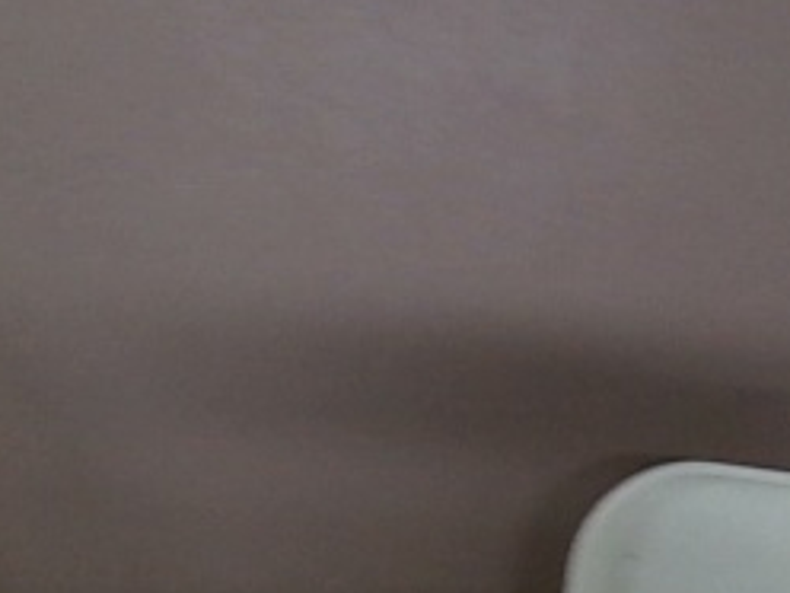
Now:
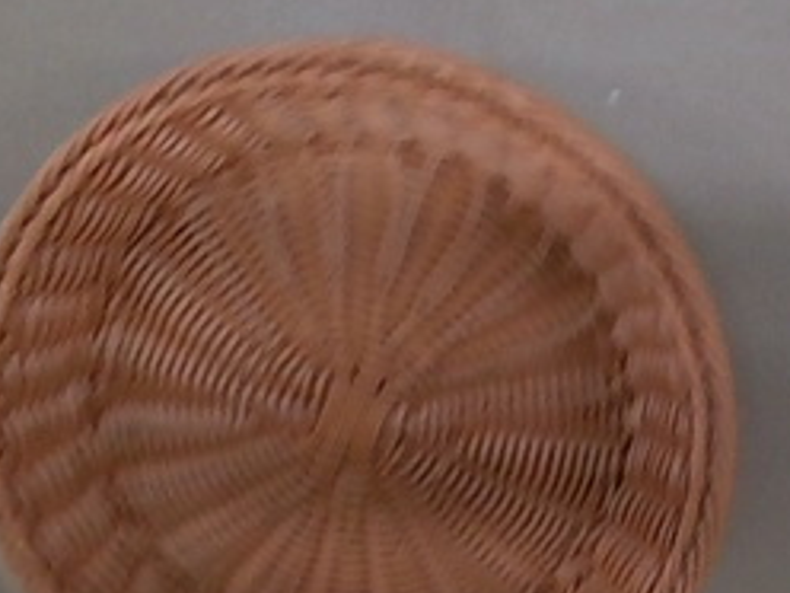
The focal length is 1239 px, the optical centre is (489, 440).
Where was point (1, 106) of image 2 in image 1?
out of view
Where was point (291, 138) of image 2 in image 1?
out of view
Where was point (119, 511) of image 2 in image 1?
out of view
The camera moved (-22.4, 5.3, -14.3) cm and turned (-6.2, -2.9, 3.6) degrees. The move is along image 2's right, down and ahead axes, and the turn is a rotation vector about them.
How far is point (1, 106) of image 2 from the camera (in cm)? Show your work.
Same point in image 1: out of view, so can't triangulate
Depth ~ 48.6 cm
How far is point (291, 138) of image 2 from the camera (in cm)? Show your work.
Same point in image 1: out of view, so can't triangulate
Depth ~ 46.7 cm
